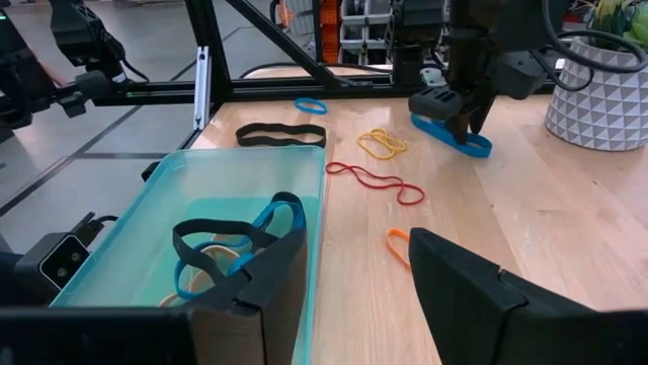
In this image, the depth of the spot at pixel (315,41) is roughly 241cm.
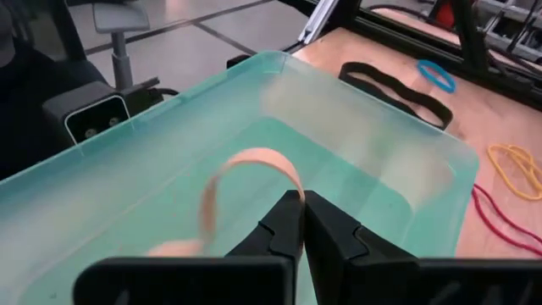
In this image, the depth of the spot at pixel (461,152) is roughly 19cm.
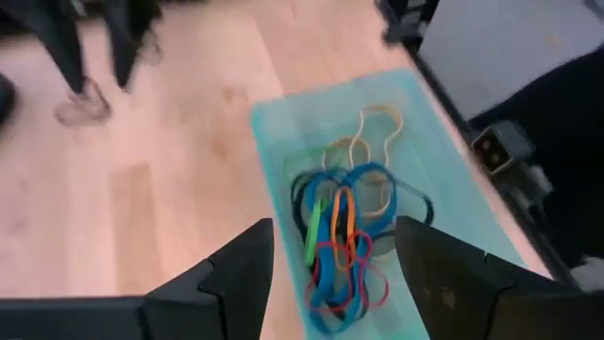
In this image, the depth of the spot at pixel (527,278) is roughly 6cm.
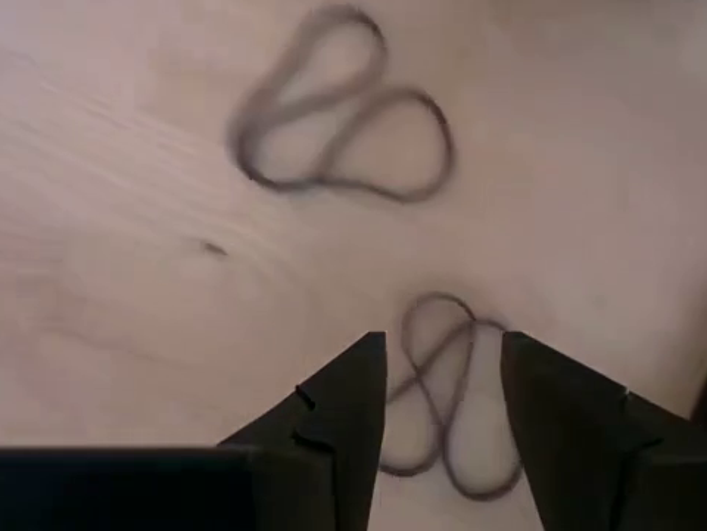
In this image, the depth of the spot at pixel (382,452) is roughly 18cm.
